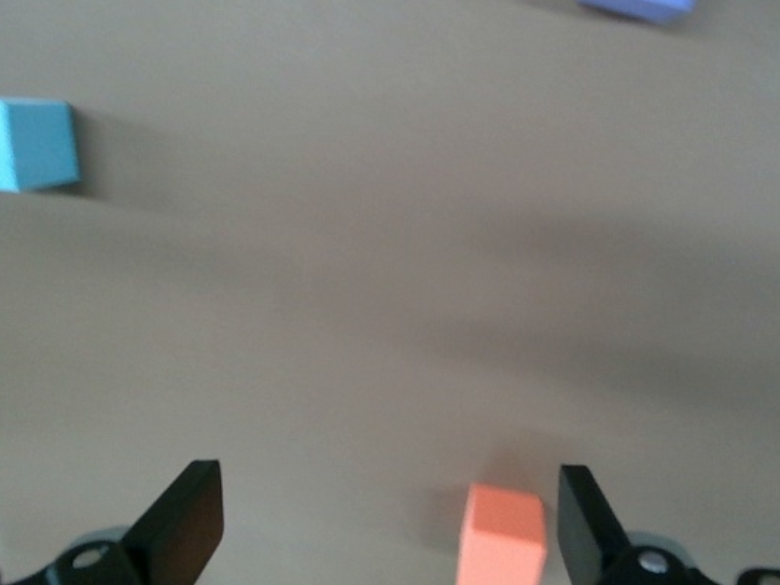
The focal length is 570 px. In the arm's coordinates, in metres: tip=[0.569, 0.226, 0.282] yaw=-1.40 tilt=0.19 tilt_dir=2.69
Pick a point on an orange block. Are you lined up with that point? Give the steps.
Orange block: pixel (503, 545)
Where the gripper would land: (456, 244)
Gap right in the image ~ 0.041 m
Gap up in the image ~ -0.231 m
Image right, in the arm's axes = (cos(yaw), sin(yaw)) = (cos(-1.40), sin(-1.40)) = (0.170, -0.985)
Image up, in the arm's axes = (-sin(yaw), cos(yaw)) = (0.985, 0.170)
Move = gap right * image right + gap up * image up = 0.041 * (0.170, -0.985) + (-0.231) * (0.985, 0.170) = (-0.221, -0.080) m
Goal = tip + move = (0.569, 0.226) + (-0.221, -0.080) = (0.348, 0.146) m
Distance to move = sqrt((-0.221)**2 + (-0.080)**2) = 0.235 m
Lined up (within 0.02 m)? 0.235 >= 0.02, so no
